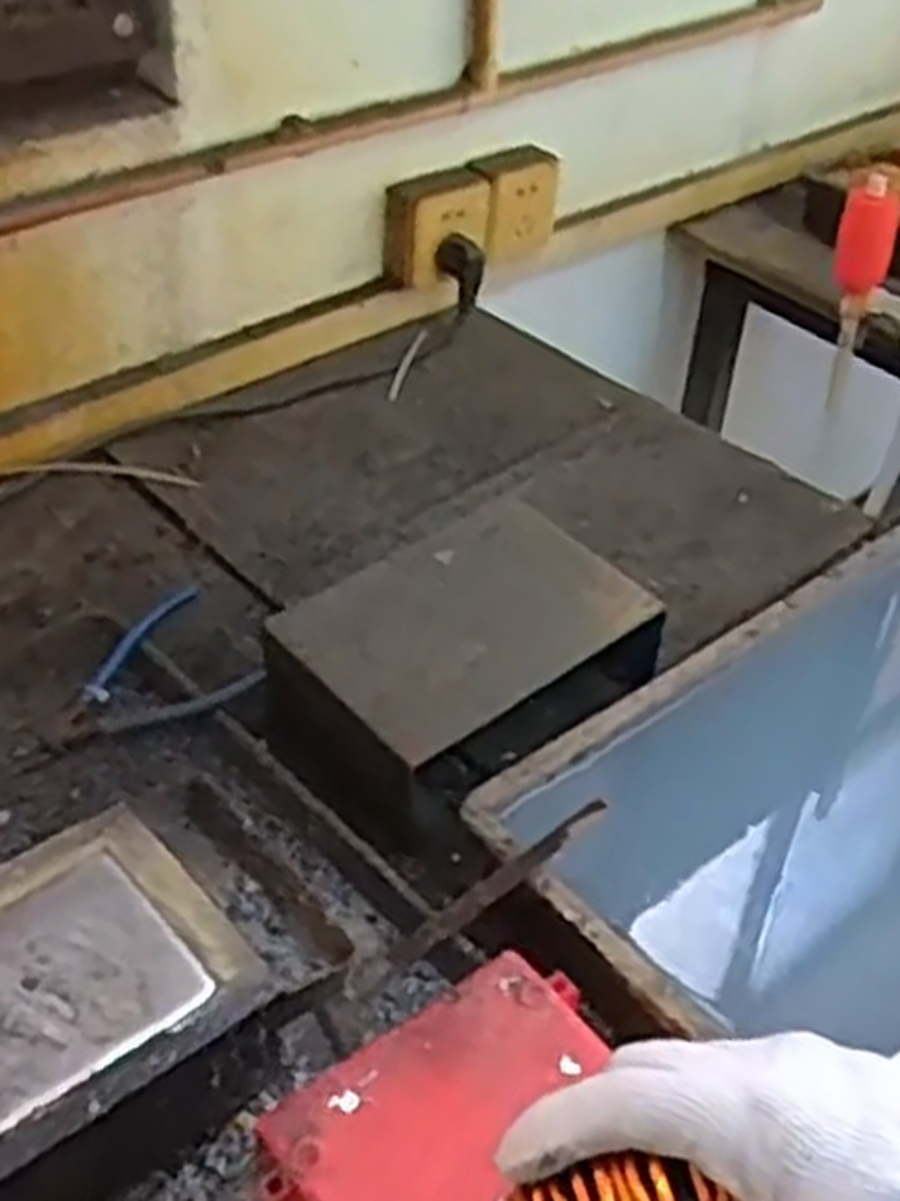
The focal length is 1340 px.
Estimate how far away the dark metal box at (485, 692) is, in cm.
83.0
